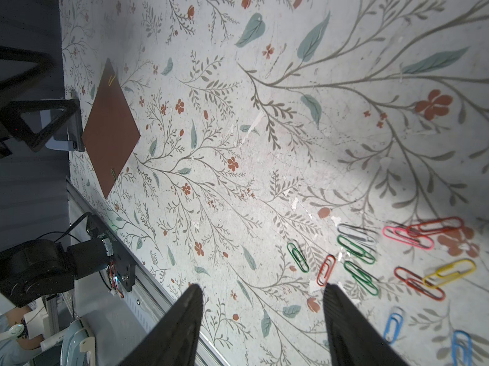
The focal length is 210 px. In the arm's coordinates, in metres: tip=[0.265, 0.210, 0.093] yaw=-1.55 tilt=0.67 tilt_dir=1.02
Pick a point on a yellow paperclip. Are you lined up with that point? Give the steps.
Yellow paperclip: pixel (456, 275)
Where the gripper would land if it went straight down: (325, 236)
Gap right in the image ≈ 0.079 m
Gap up in the image ≈ -0.005 m
Image right, in the arm's axes = (cos(yaw), sin(yaw)) = (cos(-1.55), sin(-1.55)) = (0.021, -1.000)
Image up, in the arm's axes = (-sin(yaw), cos(yaw)) = (1.000, 0.021)
Move = gap right * image right + gap up * image up = 0.079 * (0.021, -1.000) + (-0.005) * (1.000, 0.021) = (-0.003, -0.079) m
New position = tip + move = (0.265, 0.210) + (-0.003, -0.079) = (0.262, 0.131) m
Length of the move = sqrt((-0.003)^2 + (-0.079)^2) = 0.079 m
Lined up (within 0.02 m)? 0.079 >= 0.02, so no
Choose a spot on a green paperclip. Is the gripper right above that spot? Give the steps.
Green paperclip: pixel (358, 252)
Where the gripper would land if it went straight down: (325, 236)
Gap right in the image ≈ 0.025 m
Gap up in the image ≈ -0.007 m
Image right, in the arm's axes = (cos(yaw), sin(yaw)) = (cos(-1.55), sin(-1.55)) = (0.021, -1.000)
Image up, in the arm's axes = (-sin(yaw), cos(yaw)) = (1.000, 0.021)
Move = gap right * image right + gap up * image up = 0.025 * (0.021, -1.000) + (-0.007) * (1.000, 0.021) = (-0.006, -0.025) m
New position = tip + move = (0.265, 0.210) + (-0.006, -0.025) = (0.259, 0.185) m
Length of the move = sqrt((-0.006)^2 + (-0.025)^2) = 0.026 m
Lined up (within 0.02 m)? 0.026 >= 0.02, so no
